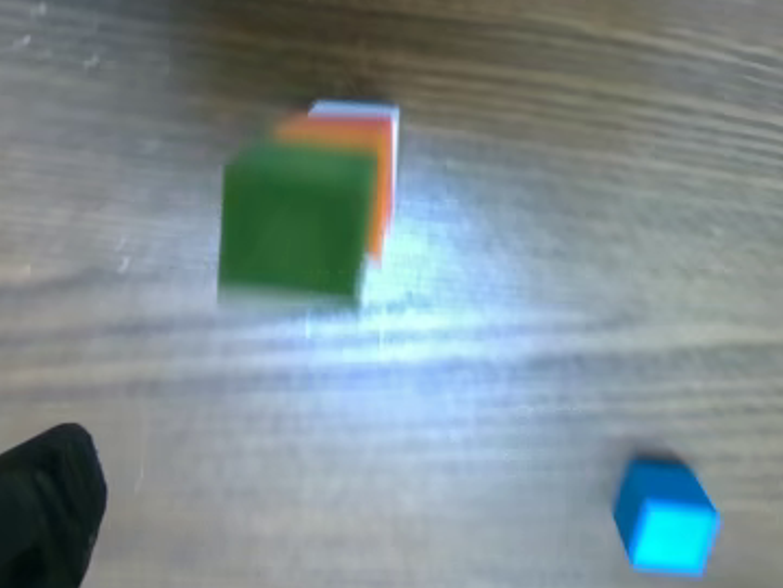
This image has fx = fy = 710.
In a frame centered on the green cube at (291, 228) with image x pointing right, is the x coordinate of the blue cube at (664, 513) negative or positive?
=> positive
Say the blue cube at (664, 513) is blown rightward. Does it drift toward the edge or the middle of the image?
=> the edge
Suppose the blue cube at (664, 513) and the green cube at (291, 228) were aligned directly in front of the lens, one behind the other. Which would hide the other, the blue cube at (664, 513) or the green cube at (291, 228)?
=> the green cube
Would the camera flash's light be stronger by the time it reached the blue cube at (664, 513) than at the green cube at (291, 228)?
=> no
